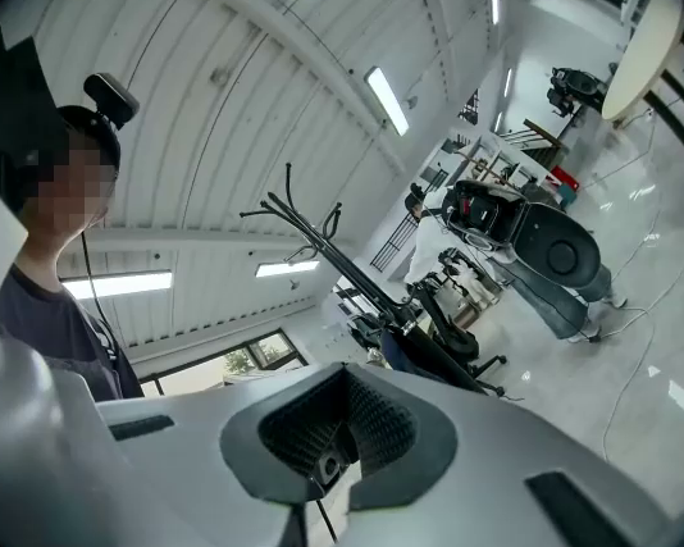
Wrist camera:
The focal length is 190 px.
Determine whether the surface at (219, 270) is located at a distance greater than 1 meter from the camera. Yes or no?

Yes

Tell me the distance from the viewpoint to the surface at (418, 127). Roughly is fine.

Around 300 centimeters

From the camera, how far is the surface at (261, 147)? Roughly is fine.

Around 170 centimeters

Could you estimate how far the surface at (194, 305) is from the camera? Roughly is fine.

Around 247 centimeters

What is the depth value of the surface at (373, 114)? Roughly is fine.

Around 222 centimeters

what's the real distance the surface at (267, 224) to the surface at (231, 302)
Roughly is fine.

Around 158 centimeters

